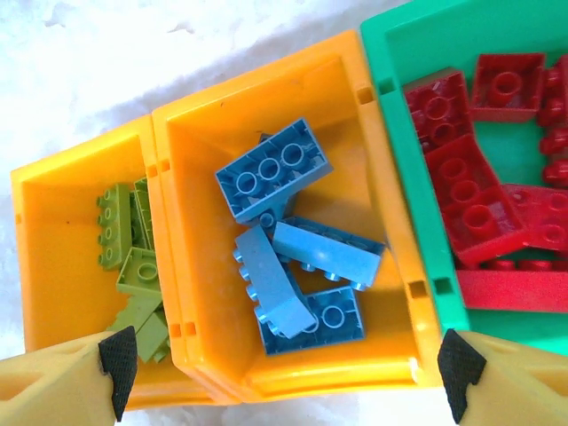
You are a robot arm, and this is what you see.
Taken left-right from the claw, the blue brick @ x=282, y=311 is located 0.1cm to the left.
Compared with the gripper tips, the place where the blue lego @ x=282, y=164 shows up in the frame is higher.
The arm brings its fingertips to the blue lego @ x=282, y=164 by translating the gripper 0.1cm to the left, 1.1cm up and 12.7cm forward.
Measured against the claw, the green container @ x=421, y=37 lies right.
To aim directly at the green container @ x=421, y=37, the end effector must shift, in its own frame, up.
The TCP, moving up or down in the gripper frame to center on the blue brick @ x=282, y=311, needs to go 5.0cm down.
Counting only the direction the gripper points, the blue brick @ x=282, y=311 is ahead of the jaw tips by 7.3cm.
